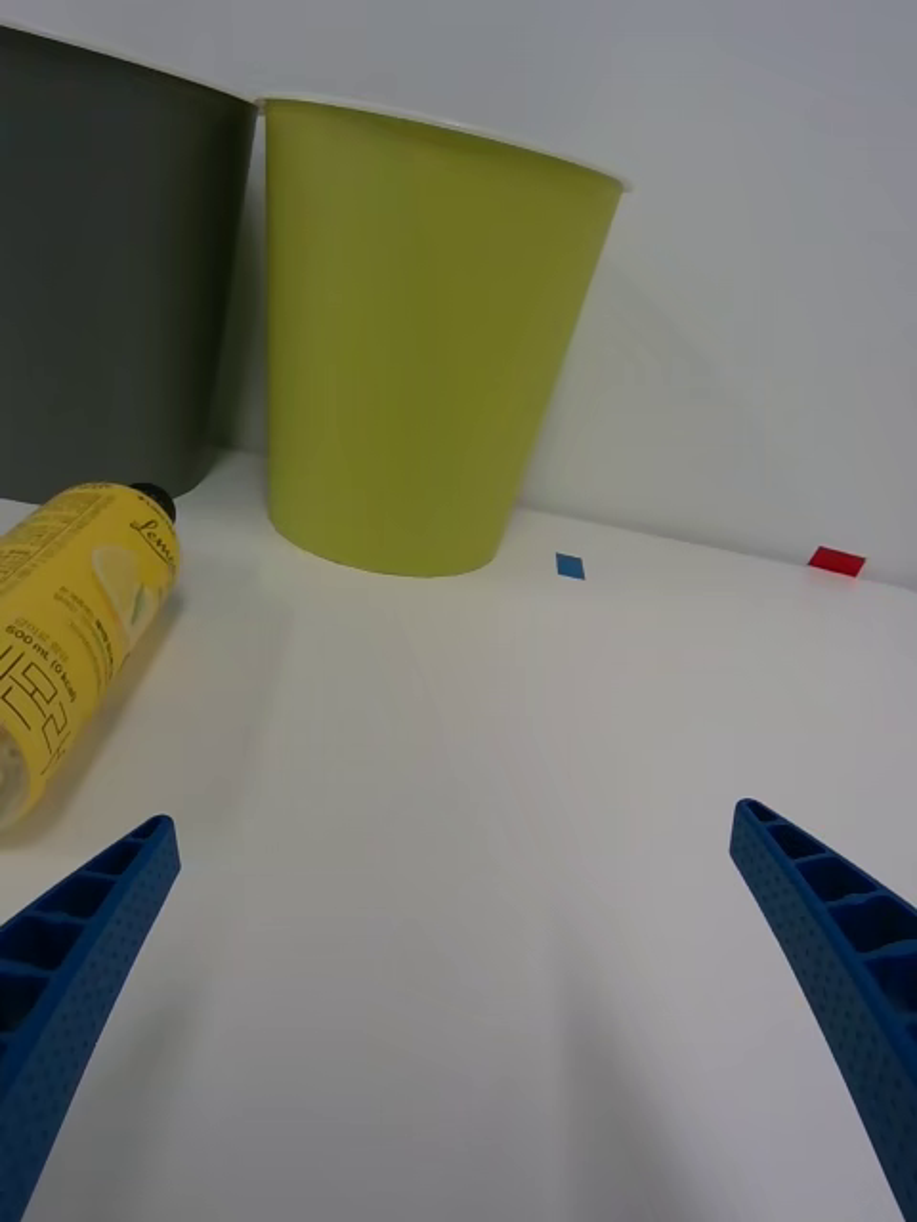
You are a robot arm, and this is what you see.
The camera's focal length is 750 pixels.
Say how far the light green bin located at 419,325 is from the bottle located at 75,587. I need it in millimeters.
211 millimeters
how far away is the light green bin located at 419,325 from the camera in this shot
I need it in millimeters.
372 millimeters
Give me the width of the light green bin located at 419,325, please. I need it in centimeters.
16.4 centimeters
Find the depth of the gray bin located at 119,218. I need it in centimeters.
37.1 centimeters
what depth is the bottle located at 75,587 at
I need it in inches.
10.0 inches
